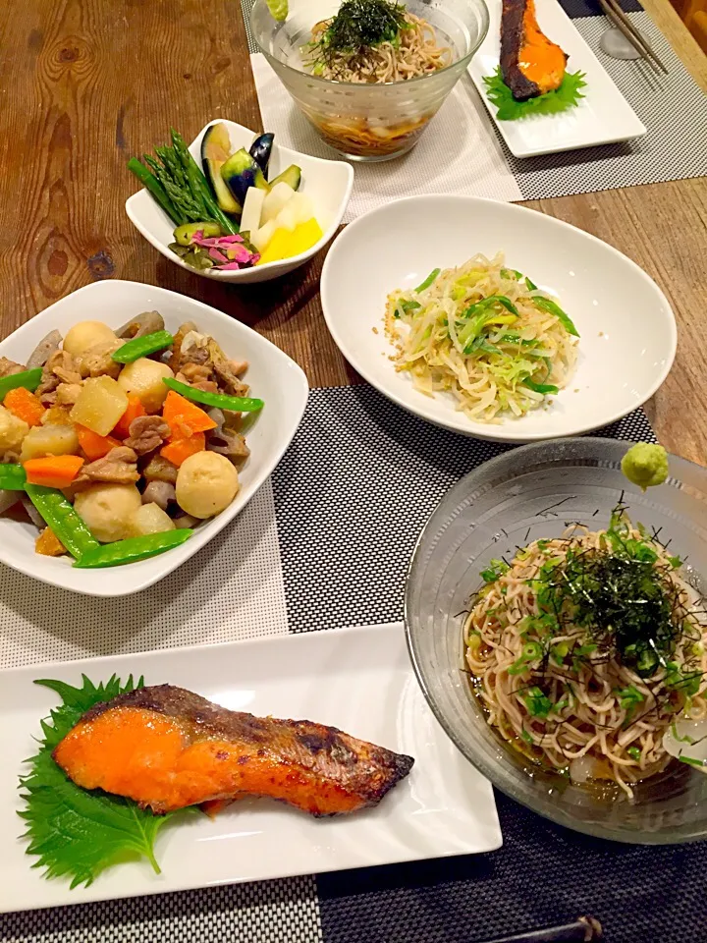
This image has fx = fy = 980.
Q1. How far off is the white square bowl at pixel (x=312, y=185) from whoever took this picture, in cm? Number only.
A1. 64.4

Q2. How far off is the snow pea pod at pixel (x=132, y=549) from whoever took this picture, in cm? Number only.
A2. 48.8

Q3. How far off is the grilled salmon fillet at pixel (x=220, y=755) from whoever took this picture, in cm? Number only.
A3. 44.3

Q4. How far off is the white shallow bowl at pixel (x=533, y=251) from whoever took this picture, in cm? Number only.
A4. 63.2

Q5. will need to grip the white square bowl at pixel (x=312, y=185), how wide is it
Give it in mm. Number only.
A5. 140

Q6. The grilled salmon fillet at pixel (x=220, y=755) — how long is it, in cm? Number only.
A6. 15.7

